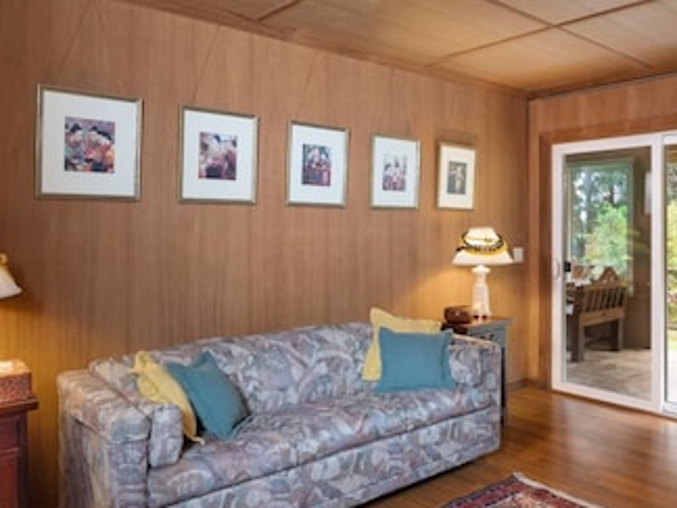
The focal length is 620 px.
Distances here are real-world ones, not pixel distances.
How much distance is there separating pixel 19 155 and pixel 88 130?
0.31 meters

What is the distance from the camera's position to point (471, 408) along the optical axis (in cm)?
352

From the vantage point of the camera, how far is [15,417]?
267cm

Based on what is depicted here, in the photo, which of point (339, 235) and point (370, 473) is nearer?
point (370, 473)

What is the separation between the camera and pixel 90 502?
2.72 meters

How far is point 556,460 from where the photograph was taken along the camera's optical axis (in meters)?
3.60

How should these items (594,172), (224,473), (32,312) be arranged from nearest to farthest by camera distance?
(224,473) → (32,312) → (594,172)

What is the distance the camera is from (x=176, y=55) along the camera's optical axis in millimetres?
3476

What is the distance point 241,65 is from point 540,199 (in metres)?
2.77

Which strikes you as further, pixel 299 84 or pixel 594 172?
pixel 594 172

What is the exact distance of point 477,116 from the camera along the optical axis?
4.85 meters

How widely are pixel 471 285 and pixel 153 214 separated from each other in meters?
2.52

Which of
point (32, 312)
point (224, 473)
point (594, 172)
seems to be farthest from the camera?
point (594, 172)

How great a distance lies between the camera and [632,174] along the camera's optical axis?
4.45 m

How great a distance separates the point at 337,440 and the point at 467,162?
2.60 meters

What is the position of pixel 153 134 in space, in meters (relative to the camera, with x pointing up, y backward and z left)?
(0.63, -3.45, 0.94)

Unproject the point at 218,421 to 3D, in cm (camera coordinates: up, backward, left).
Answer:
(-74, -295, 51)

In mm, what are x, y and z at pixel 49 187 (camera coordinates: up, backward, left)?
(323, -3186, 1319)

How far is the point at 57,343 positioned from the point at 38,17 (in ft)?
5.00

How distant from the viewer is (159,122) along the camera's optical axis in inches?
136

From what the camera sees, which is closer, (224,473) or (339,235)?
(224,473)

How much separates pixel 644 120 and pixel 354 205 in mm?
2257

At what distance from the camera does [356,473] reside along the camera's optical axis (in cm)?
306
